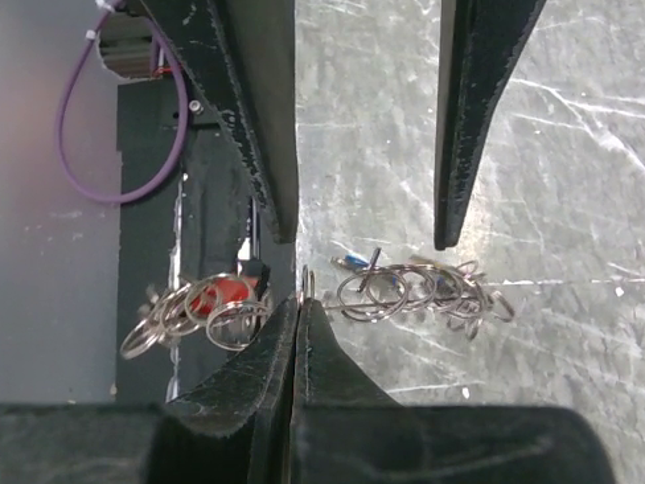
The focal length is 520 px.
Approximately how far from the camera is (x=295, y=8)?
1.578ft

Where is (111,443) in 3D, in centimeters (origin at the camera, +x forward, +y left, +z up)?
(3.2, 1.3, -1.3)

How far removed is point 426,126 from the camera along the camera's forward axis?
445 millimetres

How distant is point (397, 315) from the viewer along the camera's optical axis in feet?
1.38

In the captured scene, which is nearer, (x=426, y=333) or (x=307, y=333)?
(x=307, y=333)

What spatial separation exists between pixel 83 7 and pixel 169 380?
1.209 feet

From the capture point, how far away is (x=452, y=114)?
0.339ft

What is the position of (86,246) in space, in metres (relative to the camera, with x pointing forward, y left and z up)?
(0.460, 0.211, -0.004)

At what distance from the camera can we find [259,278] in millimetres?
441

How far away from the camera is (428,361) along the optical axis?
0.41m

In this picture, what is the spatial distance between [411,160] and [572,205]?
0.13 m

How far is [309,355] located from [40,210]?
456 millimetres

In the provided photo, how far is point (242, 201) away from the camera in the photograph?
17.85 inches

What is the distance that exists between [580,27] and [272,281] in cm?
34.1

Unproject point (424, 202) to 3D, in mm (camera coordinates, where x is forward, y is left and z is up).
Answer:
(433, -85, 32)

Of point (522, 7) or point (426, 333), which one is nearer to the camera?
point (522, 7)

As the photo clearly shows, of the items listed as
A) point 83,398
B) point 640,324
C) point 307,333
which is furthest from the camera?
point 83,398

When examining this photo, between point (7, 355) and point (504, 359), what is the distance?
423mm

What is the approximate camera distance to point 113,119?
1.570 ft

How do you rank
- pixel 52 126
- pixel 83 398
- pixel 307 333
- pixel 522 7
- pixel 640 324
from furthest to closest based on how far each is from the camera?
1. pixel 52 126
2. pixel 83 398
3. pixel 640 324
4. pixel 307 333
5. pixel 522 7

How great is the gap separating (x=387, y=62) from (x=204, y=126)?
172 millimetres

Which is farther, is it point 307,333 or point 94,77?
point 94,77

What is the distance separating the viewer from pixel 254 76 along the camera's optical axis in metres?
0.11
